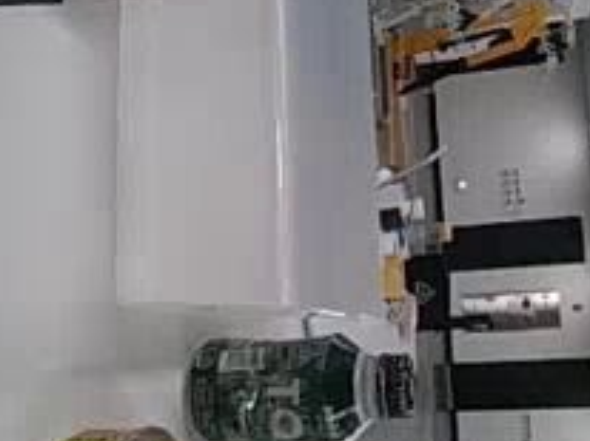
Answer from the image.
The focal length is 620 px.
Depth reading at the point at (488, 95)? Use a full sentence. The camera sees the point at (488, 95) at a depth of 657 cm.
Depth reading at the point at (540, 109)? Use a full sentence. The camera sees the point at (540, 109) at a depth of 647 cm.
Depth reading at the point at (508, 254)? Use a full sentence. The camera sees the point at (508, 254) at a depth of 631 cm.
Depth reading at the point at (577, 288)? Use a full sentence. The camera sees the point at (577, 288) at a depth of 630 cm.
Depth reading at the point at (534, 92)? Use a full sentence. The camera sees the point at (534, 92) at a depth of 650 cm.
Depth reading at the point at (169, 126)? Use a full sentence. The camera sees the point at (169, 126) at a depth of 33 cm.
